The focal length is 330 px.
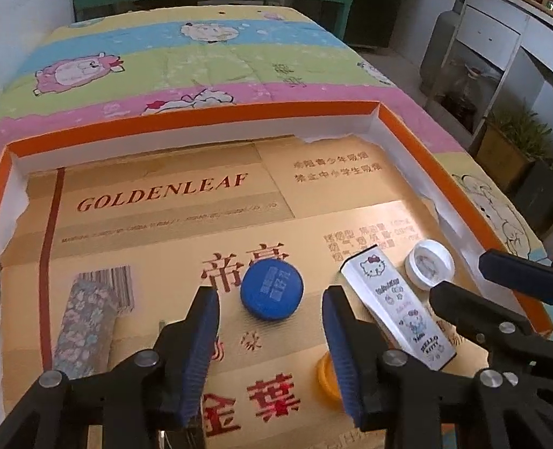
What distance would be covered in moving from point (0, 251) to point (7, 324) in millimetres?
48

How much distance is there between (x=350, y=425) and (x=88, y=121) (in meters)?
0.294

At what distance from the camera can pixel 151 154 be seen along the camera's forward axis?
0.220 metres

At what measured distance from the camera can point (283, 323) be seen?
6.15 inches

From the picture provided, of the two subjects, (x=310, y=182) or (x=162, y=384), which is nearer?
(x=162, y=384)

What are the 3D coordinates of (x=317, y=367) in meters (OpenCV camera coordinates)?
(0.019, 0.067, 0.144)

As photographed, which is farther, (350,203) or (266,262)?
(350,203)

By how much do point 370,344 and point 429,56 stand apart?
6.025ft

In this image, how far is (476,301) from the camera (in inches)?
4.75

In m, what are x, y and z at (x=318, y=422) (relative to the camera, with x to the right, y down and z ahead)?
(0.019, 0.089, 0.128)

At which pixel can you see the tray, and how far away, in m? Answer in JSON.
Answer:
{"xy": [180, 117], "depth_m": 0.211}

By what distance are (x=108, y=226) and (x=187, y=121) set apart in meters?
0.091

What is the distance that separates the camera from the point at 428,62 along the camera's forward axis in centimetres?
147.6

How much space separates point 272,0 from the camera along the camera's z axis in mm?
1655

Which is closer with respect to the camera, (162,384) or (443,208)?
(162,384)

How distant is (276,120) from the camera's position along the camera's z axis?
0.241 m

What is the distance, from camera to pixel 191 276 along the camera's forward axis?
6.38 inches

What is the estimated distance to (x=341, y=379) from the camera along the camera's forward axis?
89 millimetres
